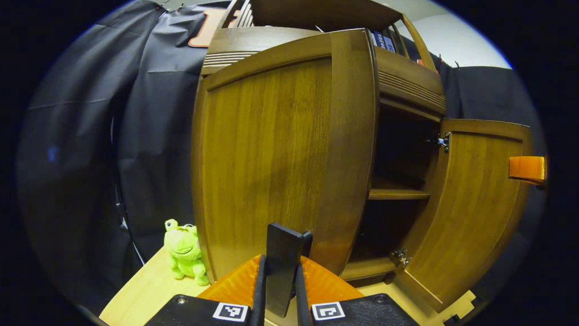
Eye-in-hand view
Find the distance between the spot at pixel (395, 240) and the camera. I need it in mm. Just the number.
425
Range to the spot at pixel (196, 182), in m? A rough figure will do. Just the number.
0.27
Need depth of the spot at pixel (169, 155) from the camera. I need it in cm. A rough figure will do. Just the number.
54
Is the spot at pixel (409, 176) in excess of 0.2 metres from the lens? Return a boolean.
true
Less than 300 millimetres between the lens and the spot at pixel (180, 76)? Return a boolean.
false
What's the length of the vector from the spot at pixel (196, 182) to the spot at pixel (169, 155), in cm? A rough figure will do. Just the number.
39
